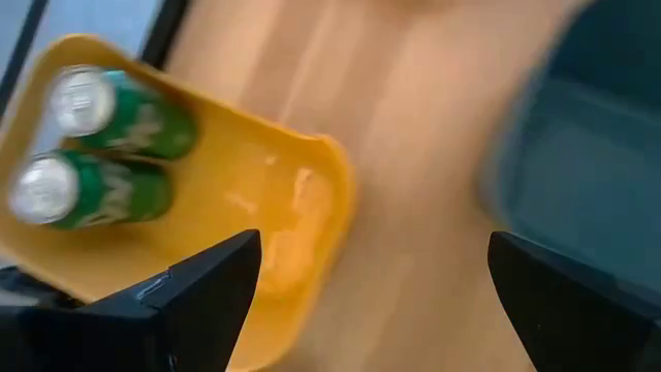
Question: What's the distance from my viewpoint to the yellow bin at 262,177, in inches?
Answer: Around 14.0 in

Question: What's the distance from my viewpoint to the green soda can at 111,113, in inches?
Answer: Around 9.9 in

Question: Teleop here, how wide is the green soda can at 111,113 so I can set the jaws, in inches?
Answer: Around 2.3 in

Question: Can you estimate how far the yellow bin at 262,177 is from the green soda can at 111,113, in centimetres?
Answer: Around 14.8 cm

